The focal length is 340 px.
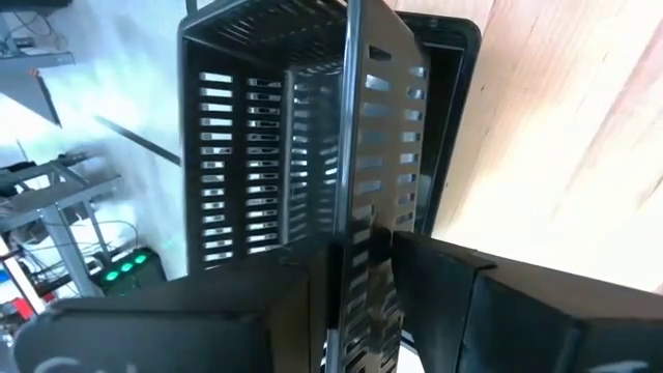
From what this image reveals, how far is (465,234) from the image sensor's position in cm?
20.5

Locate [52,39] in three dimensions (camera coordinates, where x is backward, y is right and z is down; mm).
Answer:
(-2158, -1834, -977)

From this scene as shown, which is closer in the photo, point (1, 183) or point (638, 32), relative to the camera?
point (638, 32)

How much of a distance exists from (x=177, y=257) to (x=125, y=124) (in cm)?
100.0

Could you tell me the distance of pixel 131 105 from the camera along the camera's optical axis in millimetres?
1942

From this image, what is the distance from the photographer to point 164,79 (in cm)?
164.7

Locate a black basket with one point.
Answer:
[270, 155]

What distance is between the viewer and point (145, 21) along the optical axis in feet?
5.044

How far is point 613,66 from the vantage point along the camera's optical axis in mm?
135

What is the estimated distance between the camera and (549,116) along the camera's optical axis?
6.08 inches

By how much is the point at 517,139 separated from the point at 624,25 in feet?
0.189

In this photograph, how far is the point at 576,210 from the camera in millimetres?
165

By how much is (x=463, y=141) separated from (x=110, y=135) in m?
2.638

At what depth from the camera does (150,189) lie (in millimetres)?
2244

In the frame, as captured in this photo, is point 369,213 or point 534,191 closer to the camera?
point 369,213

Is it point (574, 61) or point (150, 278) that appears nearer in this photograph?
point (574, 61)

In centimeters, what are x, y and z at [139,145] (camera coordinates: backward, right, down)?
(-208.4, -122.0, -27.8)

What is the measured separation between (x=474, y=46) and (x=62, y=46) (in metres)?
2.816
